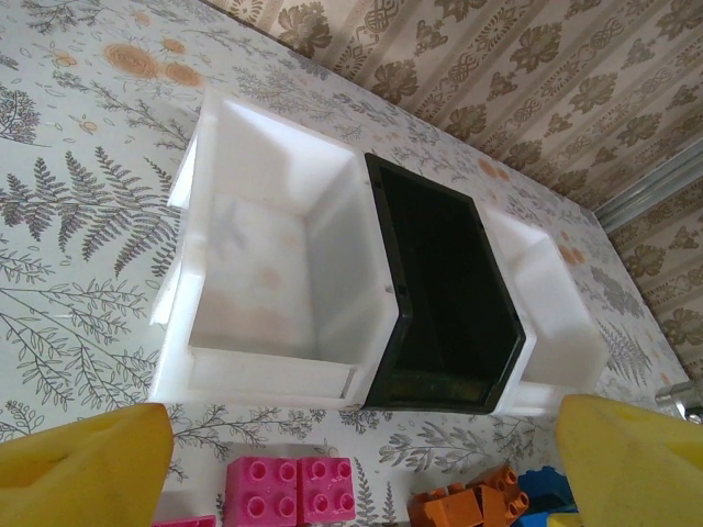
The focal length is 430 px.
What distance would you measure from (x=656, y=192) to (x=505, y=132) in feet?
1.174

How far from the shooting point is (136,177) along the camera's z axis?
29.4cm

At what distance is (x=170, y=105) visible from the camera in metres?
0.350

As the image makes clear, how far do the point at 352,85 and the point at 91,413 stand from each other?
1.585ft

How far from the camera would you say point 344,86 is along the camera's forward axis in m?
0.544

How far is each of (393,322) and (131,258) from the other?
164 millimetres

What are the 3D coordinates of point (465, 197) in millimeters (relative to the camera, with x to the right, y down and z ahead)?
(97, -60, 379)

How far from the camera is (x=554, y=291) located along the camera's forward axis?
0.423 metres

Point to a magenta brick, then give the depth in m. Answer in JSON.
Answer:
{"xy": [291, 488], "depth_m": 0.220}

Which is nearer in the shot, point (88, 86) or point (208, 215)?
point (208, 215)

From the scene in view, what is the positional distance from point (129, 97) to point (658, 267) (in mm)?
886

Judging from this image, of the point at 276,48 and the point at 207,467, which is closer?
the point at 207,467

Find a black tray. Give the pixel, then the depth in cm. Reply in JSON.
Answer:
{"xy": [439, 286], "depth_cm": 38.4}

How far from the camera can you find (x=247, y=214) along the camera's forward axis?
329mm

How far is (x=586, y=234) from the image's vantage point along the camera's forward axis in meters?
0.764

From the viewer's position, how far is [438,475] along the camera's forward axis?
30.0 cm

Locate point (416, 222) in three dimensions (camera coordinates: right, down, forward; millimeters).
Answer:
(56, -38, 391)

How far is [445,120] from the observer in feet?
2.139

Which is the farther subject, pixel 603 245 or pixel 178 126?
pixel 603 245
